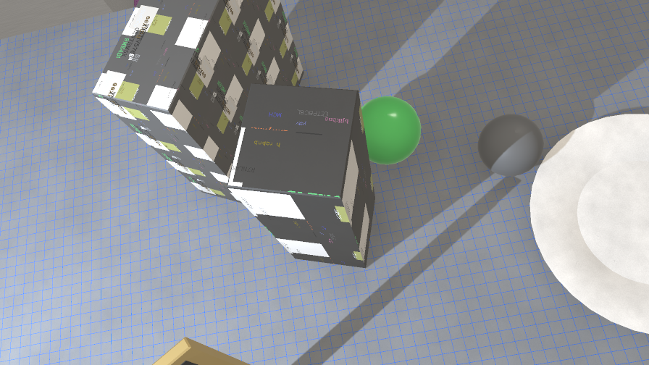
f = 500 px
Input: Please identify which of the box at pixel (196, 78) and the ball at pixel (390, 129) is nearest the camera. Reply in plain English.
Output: The nearer to the camera, of the box at pixel (196, 78) and the ball at pixel (390, 129), is the box.
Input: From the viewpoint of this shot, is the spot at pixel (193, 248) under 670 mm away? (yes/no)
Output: yes
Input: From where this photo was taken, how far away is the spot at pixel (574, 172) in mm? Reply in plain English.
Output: Along the camera's viewing axis, the spot at pixel (574, 172) is 477 mm out.
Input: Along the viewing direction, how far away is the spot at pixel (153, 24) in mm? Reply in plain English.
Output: The photo places the spot at pixel (153, 24) at a depth of 357 mm.
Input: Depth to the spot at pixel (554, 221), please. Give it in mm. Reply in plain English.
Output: The spot at pixel (554, 221) sits 462 mm from the camera.
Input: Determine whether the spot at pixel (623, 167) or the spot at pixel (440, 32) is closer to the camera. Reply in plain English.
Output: Of the spot at pixel (623, 167) and the spot at pixel (440, 32), nearest the camera position is the spot at pixel (623, 167).
